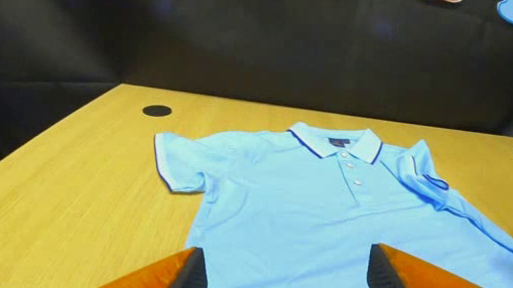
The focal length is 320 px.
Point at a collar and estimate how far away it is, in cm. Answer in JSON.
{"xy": [312, 136], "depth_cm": 51.6}
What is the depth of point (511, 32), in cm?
61.8
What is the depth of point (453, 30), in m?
0.613
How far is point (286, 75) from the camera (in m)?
0.632
